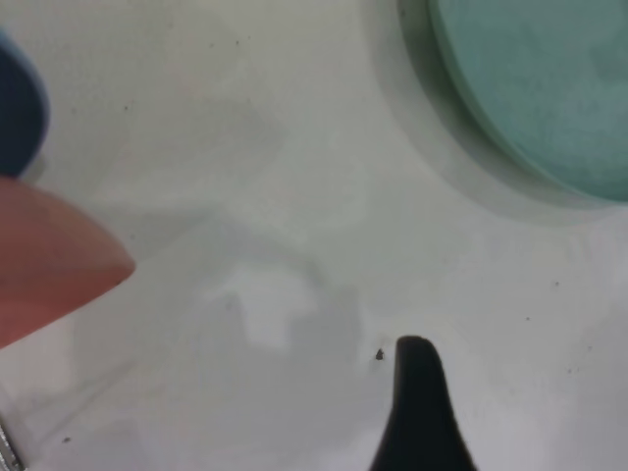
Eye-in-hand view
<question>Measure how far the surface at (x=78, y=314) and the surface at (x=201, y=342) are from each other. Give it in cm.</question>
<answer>About 4.6 centimetres.</answer>
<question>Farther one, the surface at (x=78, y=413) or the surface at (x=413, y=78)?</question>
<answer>The surface at (x=413, y=78).</answer>
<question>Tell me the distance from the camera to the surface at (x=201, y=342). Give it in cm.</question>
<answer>About 23.3 centimetres.</answer>
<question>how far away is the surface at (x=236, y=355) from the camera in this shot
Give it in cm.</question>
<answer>About 23.7 centimetres.</answer>
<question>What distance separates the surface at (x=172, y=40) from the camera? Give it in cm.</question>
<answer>About 23.5 centimetres.</answer>
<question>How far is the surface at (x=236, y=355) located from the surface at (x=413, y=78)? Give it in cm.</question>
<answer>About 14.5 centimetres.</answer>
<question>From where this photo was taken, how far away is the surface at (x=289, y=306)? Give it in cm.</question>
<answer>About 24.6 centimetres.</answer>
